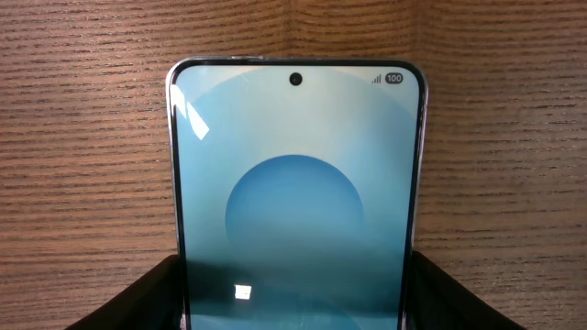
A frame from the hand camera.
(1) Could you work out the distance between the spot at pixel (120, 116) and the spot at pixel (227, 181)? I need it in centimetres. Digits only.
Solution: 3.9
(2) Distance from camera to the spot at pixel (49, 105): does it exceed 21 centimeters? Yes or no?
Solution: No.
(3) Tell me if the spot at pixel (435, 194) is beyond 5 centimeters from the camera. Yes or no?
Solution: Yes.
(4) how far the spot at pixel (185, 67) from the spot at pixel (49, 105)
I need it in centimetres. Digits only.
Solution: 4.6
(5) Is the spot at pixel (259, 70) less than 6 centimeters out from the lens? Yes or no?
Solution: No.
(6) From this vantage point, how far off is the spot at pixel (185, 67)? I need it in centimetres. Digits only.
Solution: 8.3
